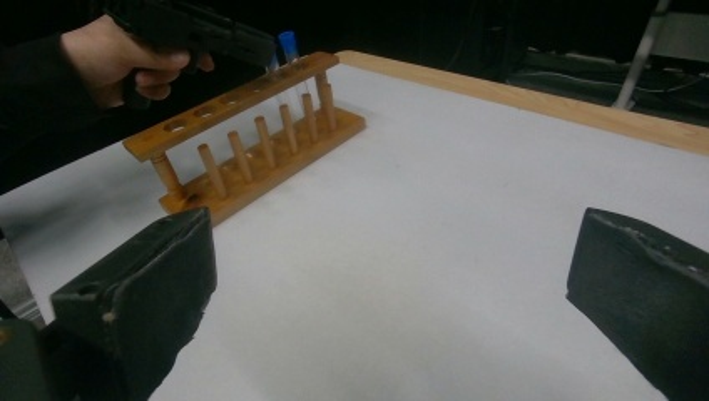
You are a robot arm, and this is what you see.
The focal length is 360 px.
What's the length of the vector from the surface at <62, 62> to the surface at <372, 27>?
153 centimetres
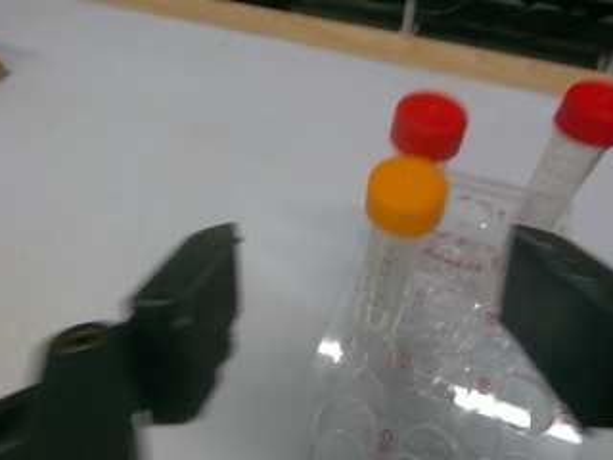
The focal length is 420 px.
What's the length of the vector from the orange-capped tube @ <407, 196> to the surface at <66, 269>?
21 centimetres
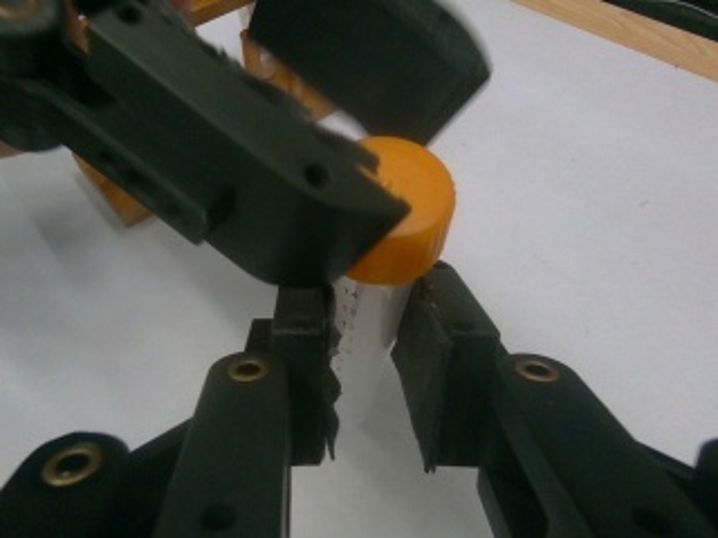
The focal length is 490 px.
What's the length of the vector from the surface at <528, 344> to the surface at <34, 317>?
25 centimetres
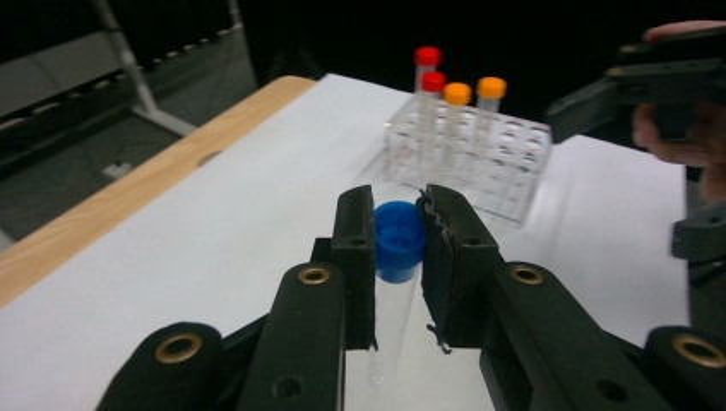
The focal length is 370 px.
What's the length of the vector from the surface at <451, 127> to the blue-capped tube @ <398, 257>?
28 centimetres
